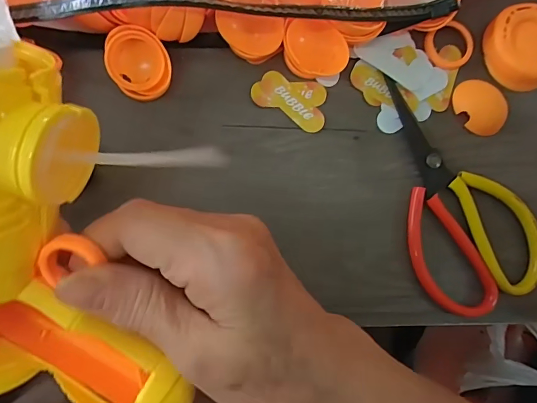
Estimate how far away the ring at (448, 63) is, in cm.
29.7
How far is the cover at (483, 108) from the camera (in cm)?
29.5
